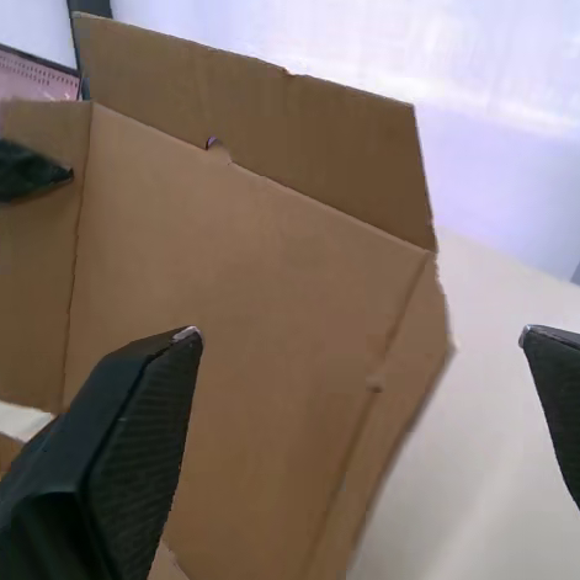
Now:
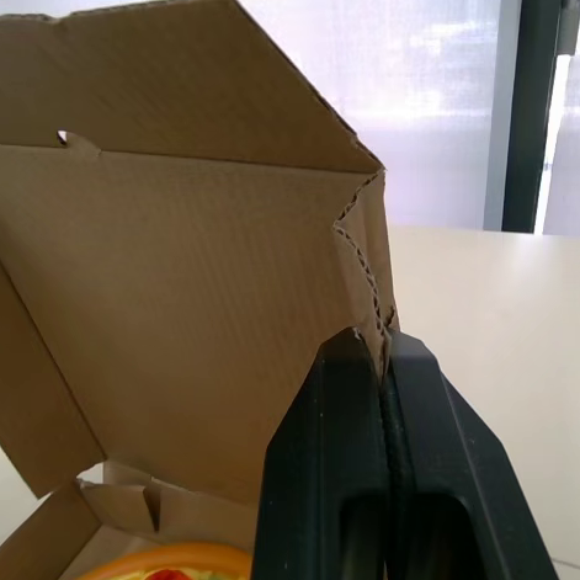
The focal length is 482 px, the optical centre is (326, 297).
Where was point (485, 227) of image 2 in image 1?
[574, 277]
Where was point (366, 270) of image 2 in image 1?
moved
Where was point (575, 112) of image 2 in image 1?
out of view
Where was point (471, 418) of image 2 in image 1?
on the gripper
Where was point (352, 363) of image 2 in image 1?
on the gripper
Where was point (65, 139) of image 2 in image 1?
moved
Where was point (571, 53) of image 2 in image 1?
out of view
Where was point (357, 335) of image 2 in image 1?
on the gripper
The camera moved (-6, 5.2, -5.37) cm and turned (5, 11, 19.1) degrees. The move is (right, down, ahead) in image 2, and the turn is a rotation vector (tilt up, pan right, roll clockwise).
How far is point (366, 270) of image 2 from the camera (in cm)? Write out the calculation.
Same point in image 1: it moved, so can't triangulate
Estimated depth ≈ 8.3 cm
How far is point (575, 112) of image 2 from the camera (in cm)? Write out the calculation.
Same point in image 1: out of view, so can't triangulate
Estimated depth ≈ 64.6 cm
